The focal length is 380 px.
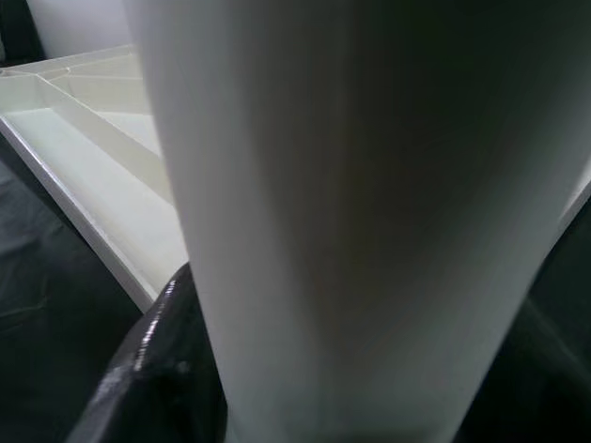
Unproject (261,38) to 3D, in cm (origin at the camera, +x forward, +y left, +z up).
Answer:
(4.4, 0.4, 2.2)

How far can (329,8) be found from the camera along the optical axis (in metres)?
0.041

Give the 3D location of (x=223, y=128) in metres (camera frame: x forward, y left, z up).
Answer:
(0.052, 0.010, 0.013)

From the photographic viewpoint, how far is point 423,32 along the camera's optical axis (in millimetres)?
41

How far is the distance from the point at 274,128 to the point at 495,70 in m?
0.027

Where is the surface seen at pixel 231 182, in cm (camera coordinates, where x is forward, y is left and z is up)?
(5.5, 0.9, 0.6)

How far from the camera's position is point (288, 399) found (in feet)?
0.191

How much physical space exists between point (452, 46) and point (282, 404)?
2.13 inches

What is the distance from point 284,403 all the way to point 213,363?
0.013m

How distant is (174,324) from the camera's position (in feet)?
0.199

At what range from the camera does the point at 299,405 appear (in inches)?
2.29

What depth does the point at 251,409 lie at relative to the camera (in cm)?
6.1

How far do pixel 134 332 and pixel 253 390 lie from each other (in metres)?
0.021

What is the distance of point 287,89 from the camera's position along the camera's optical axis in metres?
0.046

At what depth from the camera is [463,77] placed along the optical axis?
4.3 cm

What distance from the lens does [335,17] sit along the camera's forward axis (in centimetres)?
4.1

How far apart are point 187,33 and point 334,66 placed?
20 millimetres
